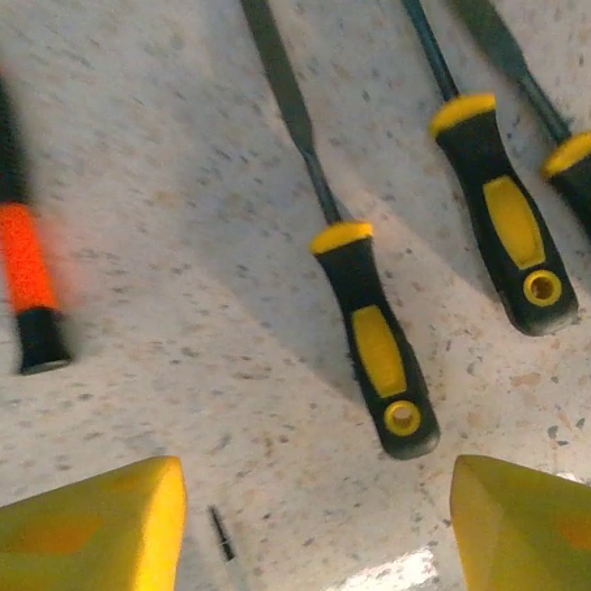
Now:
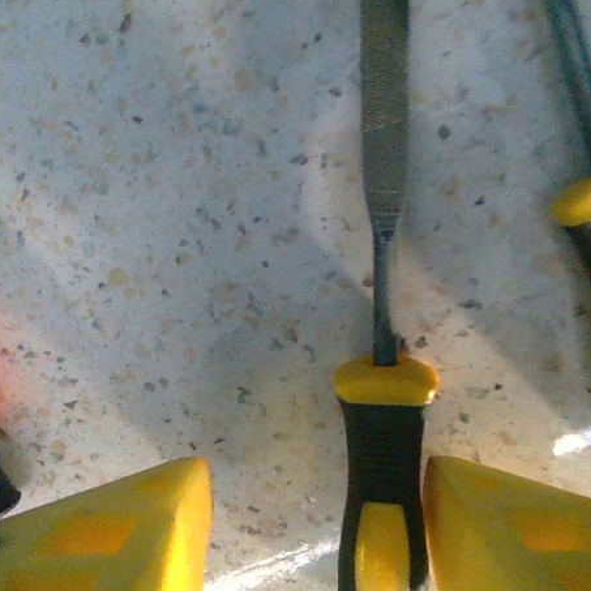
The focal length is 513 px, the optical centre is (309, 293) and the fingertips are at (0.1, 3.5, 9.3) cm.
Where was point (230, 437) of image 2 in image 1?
[233, 303]
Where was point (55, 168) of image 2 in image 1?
[123, 128]
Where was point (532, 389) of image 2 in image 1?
[431, 252]
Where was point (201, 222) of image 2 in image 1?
[218, 157]
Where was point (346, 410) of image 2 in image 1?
[319, 259]
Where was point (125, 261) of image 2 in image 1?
[167, 185]
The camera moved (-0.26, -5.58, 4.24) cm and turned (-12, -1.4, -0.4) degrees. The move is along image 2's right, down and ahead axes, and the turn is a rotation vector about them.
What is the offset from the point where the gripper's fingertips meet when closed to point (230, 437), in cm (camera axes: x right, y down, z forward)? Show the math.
Same point in image 1: (233, 303)
Lens distortion: small
With the camera's turn undone = (233, 303) rotated by (12, 1.4, 0.4) degrees = (245, 194)
Shift in y = 194 - 437 = -243 px
Pixels from centre = 194 - 293 = -99 px
Depth = (focal length * move down - pixels from centre * move ahead) / shift = (513 * (-5.58) - (-99) * 4.24) / (-243) = (-2862.54 - (-419.76)) / (-243) = -2442.78 / (-243) = 10.1 cm
Right of the camera = (x - centre x) * depth / focal length = (230 - 309) * 10.1 / 513 = -1.6 cm
Down from the camera = (y - centre y) * depth / focal length = (437 - 293) * 10.1 / 513 = 2.8 cm
From the fingertips = (right, down, depth) - fingertips = (-1.6, 2.8, 10.1) - (0.1, 3.5, 9.3) = (-1.7, -0.7, 0.8) cm
Is that point where the fingertips would close? maybe
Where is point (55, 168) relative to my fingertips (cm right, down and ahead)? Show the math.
Same point in image 1: (123, 128)
Lens distortion: small
With the camera's turn undone = (123, 128) rotated by (12, 1.4, 0.4) degrees = (122, 0)
Shift in y = 0 - 168 = -168 px
Pixels from centre = 0 - 293 = -293 px
Depth = (focal length * move down - pixels from centre * move ahead) / shift = (513 * (-5.58) - (-293) * 4.24) / (-168) = (-2862.54 - (-1242.32)) / (-168) = -1620.22 / (-168) = 9.6 cm
Right of the camera = (x - centre x) * depth / focal length = (55 - 309) * 9.6 / 513 = -4.8 cm
Down from the camera = (y - centre y) * depth / focal length = (168 - 293) * 9.6 / 513 = -2.3 cm
From the fingertips = (right, down, depth) - fingertips = (-4.8, -2.3, 9.6) - (0.1, 3.5, 9.3) = (-4.9, -5.8, 0.3) cm
Is that point where the fingertips would close? no
